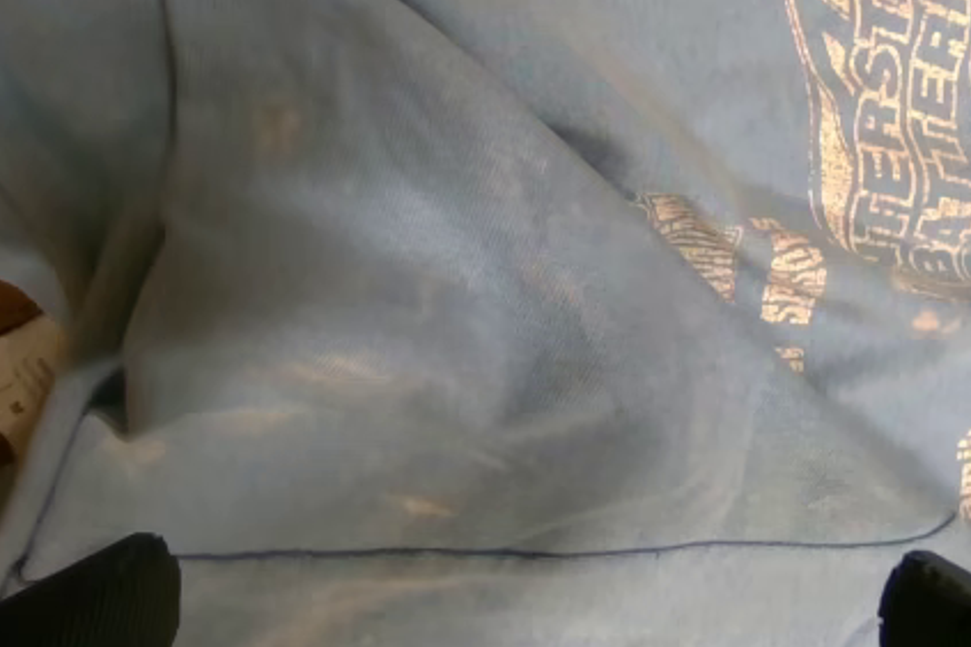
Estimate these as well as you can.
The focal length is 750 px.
Before grasping the small white label at <5, 370>, does the gripper need to go left? (yes/no)
yes
If the hand keeps moving straight where it points, how far until the fingertips are level with the small white label at <5, 370>?
Roughly 52 mm.
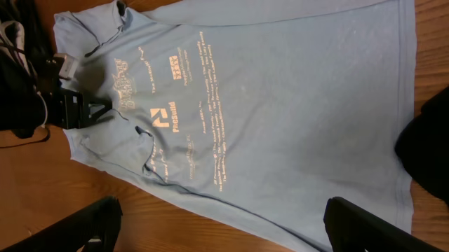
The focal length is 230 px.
Before grasping the blue fabric at <267, 95>, does the gripper need to go left? (yes/no)
no
If the hand keeps moving straight where it points, how far until the fingertips are level with the blue fabric at <267, 95>?
Roughly 242 mm.
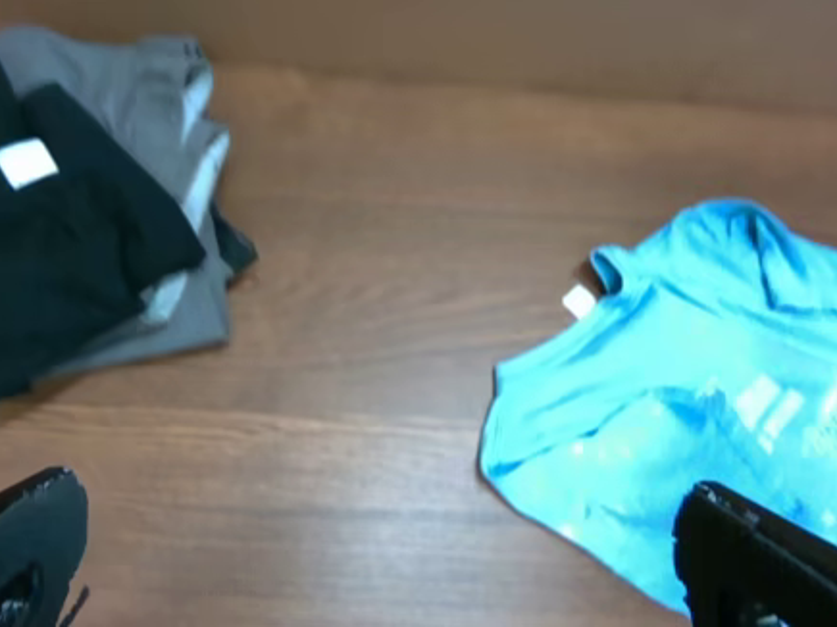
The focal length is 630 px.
Before grasping the black cloth at <12, 270>, does the gripper need to go left? (yes/no)
yes
If the hand keeps moving straight where it points, how far until the fingertips are level with the black cloth at <12, 270>?
Roughly 327 mm.
